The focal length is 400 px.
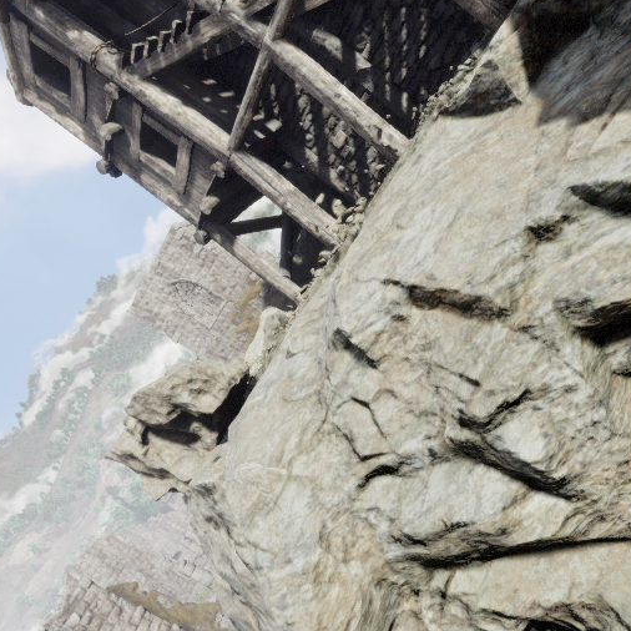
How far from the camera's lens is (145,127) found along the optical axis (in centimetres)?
942

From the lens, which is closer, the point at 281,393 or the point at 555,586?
the point at 555,586

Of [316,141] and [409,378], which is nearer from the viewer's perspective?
[409,378]

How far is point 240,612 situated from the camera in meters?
8.56

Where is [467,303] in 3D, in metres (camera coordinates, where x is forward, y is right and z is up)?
(3.67, 1.44, 0.11)

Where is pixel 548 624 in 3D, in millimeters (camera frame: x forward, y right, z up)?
(3594, 2178, -2878)

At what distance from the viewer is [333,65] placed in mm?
8714

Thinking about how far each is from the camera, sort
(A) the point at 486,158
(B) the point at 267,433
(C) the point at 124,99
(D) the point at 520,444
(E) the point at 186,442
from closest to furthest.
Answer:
(D) the point at 520,444
(A) the point at 486,158
(B) the point at 267,433
(E) the point at 186,442
(C) the point at 124,99

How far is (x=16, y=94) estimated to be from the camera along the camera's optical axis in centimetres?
1016

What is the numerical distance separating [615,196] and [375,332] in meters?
2.57

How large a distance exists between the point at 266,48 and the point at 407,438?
6.83 m

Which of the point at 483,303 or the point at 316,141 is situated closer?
the point at 483,303

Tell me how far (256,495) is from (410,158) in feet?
16.8

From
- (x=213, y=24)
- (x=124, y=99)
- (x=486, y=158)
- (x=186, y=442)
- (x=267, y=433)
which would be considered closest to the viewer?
(x=486, y=158)

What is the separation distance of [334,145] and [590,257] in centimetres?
778

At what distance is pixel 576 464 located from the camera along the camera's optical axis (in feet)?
10.2

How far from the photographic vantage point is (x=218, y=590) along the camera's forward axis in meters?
11.1

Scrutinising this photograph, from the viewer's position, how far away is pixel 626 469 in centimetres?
303

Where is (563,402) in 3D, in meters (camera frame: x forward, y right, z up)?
(3.12, 2.03, -0.71)

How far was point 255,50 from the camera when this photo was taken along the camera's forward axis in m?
9.29

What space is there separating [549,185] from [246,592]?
7506 mm

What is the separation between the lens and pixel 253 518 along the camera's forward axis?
518 centimetres

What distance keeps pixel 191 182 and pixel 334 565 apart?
8496 millimetres
